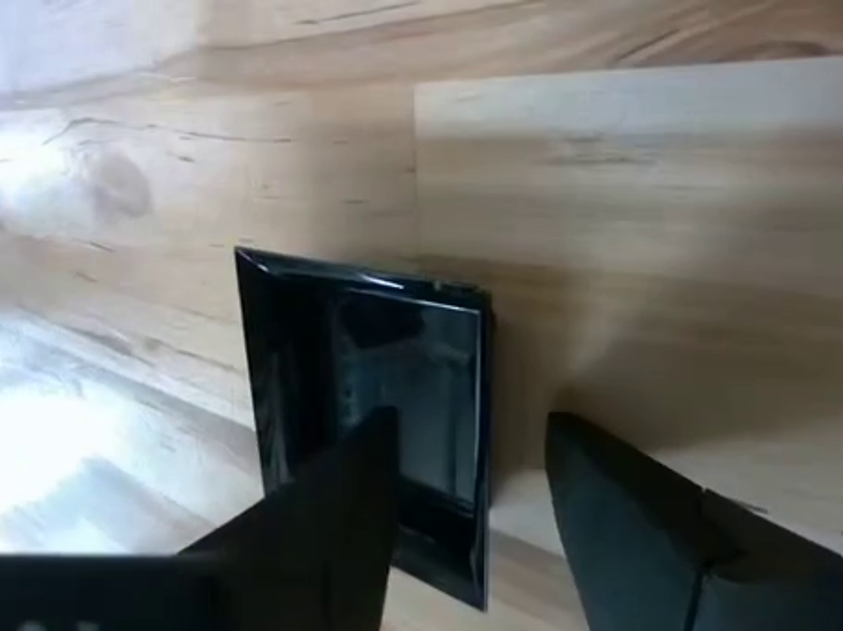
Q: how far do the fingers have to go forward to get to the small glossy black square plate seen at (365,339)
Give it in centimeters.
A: around 1.6 cm
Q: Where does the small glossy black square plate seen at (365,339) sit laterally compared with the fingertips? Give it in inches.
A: left by 0.9 in
